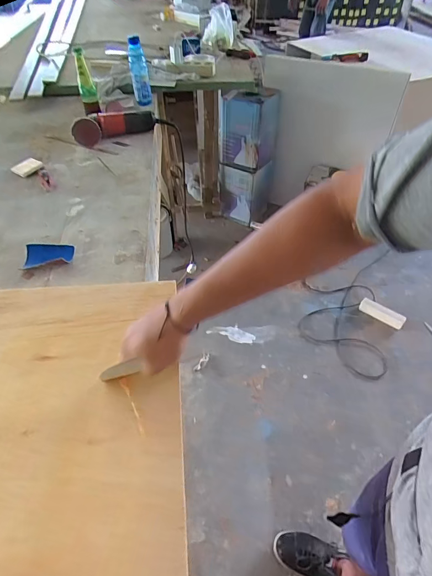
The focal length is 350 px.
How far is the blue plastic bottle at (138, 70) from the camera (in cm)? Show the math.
Endpoints: (132, 35), (145, 106)
Actual span ≈ 26.7 cm
Apparent span = √((145 − 132)² + (106 − 35)²) = 72 px
Distance from the camera = focal length × actual span / apparent span = 350 × 26.7 / 72 = 129.8 cm
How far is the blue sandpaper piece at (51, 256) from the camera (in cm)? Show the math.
Endpoints: (26, 256), (74, 256)
Actual span ≈ 10.6 cm
Apparent span = 74 − 26 = 48 px
Distance from the camera = focal length × actual span / apparent span = 350 × 10.6 / 48 = 77.3 cm
